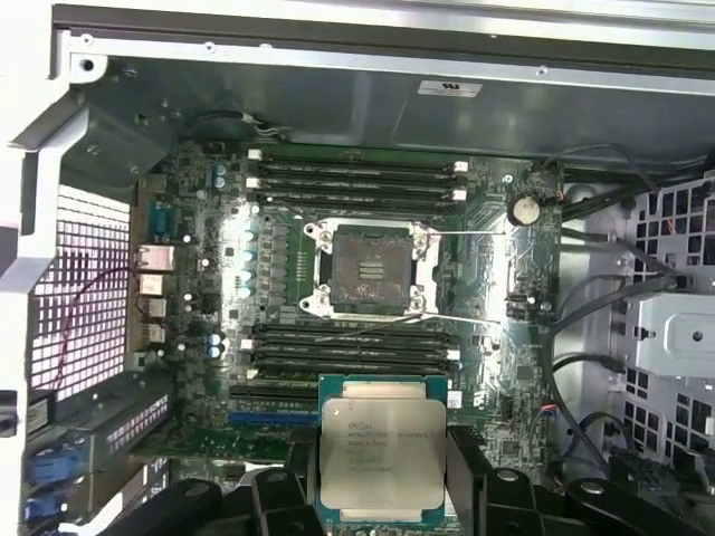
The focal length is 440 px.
From this vantage point, how far off is the point at (x=77, y=305)?

23.8 centimetres

Check if the point at (x=18, y=443) is closer to camera than the point at (x=82, y=509).

yes

Between the point at (x=535, y=87) and the point at (x=506, y=118), what's closest to the camera?

the point at (x=535, y=87)

From this vantage point, how far off is the point at (x=135, y=70)?

19.9 centimetres

Does the point at (x=65, y=467) fall at a range of less than 11 centimetres from the camera?

no

Judging from the image, how far is the point at (x=65, y=467) from the point at (x=77, y=305)?

8.2 centimetres

